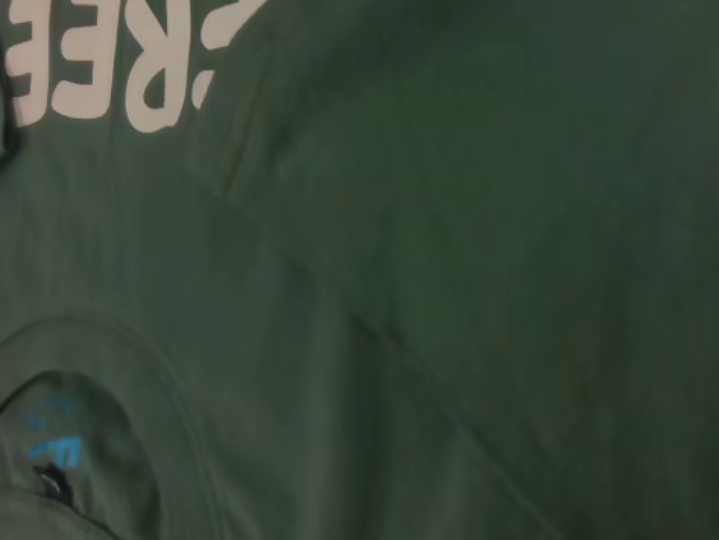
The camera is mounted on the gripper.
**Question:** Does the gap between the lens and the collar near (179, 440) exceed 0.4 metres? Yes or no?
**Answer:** No

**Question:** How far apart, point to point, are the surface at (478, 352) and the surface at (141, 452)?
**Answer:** 0.136 metres

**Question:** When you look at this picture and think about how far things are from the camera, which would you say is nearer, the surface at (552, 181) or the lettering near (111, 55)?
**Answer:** The surface at (552, 181)

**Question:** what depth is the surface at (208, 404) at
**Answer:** 0.291 metres

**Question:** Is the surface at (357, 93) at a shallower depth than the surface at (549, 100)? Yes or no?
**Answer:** No

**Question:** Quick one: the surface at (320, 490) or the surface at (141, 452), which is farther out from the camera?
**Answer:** The surface at (141, 452)

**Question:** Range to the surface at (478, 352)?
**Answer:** 0.228 metres

